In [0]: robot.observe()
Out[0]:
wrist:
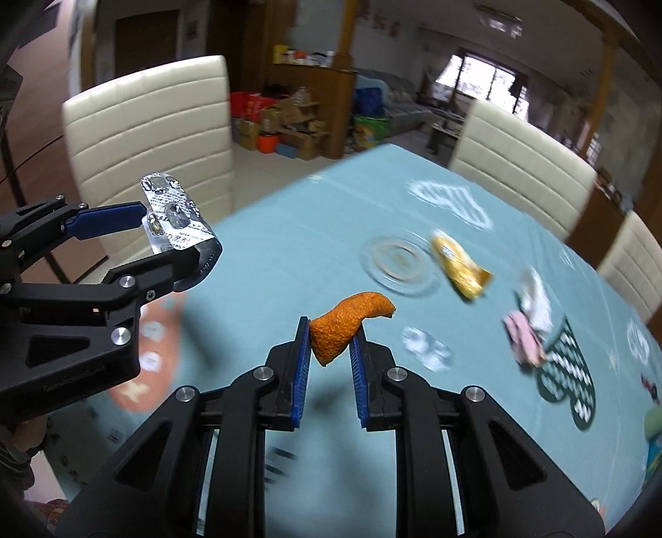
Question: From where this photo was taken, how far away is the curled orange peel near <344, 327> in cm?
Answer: roughly 10.1 centimetres

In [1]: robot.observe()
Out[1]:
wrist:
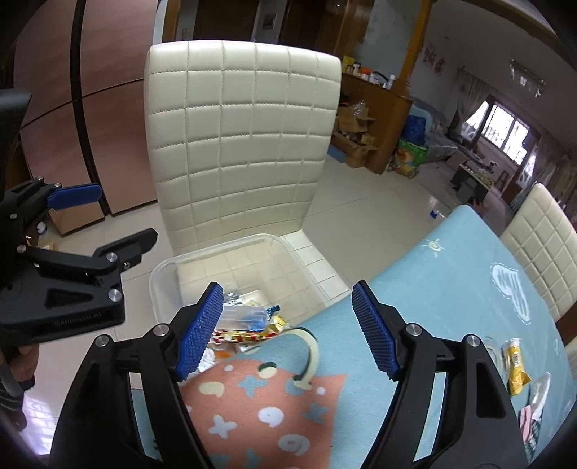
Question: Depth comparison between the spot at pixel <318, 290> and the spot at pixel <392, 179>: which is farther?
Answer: the spot at pixel <392, 179>

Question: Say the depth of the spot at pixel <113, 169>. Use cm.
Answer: roughly 93.2 centimetres

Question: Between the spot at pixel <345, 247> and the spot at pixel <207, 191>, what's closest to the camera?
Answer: the spot at pixel <207, 191>

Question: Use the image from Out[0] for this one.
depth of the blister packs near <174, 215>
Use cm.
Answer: roughly 10.8 centimetres

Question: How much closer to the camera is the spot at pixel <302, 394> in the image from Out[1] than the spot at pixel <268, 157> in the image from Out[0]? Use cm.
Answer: 196.5 centimetres

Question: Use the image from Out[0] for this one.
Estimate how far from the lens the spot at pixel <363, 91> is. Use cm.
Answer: roughly 216.8 centimetres

